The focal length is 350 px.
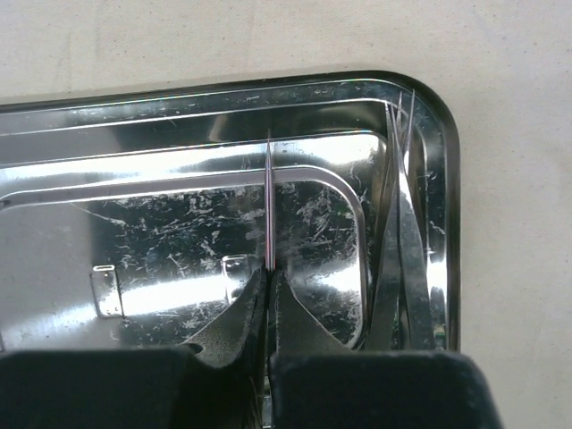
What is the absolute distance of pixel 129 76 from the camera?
0.458 feet

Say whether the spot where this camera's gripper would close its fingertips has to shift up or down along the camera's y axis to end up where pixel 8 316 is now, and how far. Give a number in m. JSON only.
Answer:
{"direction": "down", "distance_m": 0.022}

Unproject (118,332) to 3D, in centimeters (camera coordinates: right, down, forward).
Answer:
(-8.0, 5.3, 16.0)

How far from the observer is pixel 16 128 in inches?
5.53

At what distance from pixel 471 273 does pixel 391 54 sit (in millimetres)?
99

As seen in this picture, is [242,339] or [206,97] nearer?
[242,339]

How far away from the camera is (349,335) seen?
15.8 cm

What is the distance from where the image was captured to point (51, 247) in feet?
0.502

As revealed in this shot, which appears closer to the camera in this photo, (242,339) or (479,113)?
(242,339)

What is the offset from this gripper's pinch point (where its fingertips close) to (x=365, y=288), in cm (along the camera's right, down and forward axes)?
(4.1, 0.7, 0.6)

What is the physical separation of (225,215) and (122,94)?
6.4cm

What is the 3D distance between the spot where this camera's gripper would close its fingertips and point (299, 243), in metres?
0.018

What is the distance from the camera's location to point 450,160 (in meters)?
0.138

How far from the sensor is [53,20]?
0.447ft

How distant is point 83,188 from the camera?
0.485ft

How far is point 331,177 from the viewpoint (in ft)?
0.478

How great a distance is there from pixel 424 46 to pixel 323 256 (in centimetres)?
9.4

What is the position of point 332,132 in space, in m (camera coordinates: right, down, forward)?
(0.017, -0.035, 0.142)

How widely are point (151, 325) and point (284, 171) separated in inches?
3.68

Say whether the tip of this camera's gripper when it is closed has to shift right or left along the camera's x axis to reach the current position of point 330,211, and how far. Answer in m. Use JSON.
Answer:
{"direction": "right", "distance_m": 0.024}

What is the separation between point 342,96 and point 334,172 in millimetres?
30

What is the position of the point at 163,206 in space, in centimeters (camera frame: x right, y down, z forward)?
(-5.5, -0.5, 14.9)

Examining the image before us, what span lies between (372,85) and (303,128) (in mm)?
31

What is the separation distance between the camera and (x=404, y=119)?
138 mm
